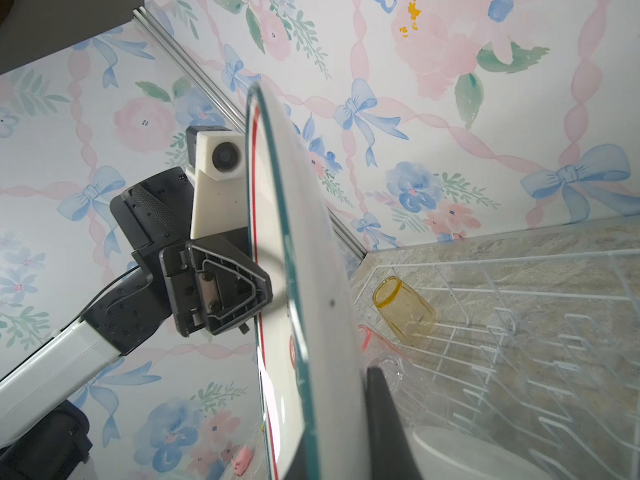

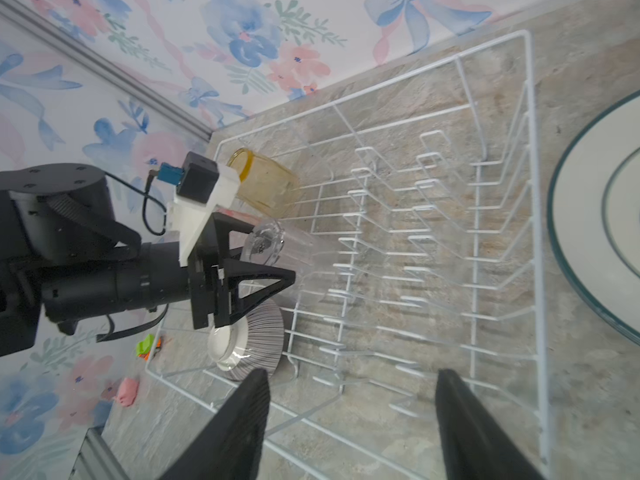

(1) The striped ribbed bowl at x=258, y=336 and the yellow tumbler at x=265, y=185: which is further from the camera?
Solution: The yellow tumbler.
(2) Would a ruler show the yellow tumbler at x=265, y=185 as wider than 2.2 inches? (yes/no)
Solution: Yes.
